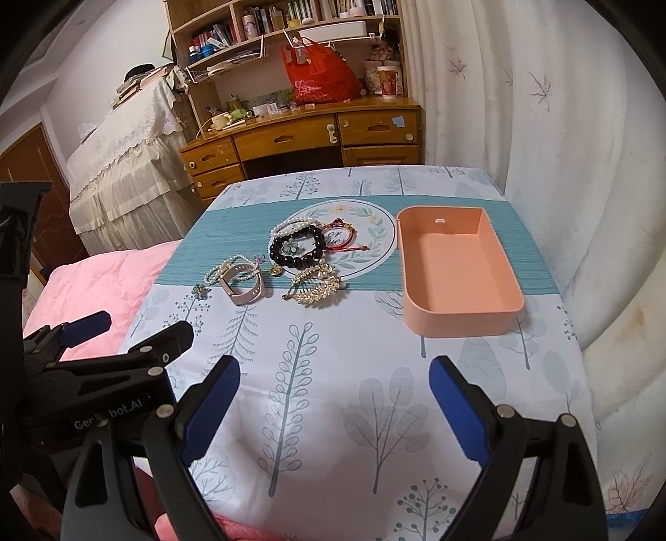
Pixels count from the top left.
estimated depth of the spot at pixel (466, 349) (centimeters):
23.1
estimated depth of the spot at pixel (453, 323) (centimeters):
22.4
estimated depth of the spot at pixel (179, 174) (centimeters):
113.1
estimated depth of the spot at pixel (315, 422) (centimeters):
21.1
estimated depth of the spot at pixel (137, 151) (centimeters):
96.1
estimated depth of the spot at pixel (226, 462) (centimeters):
18.9
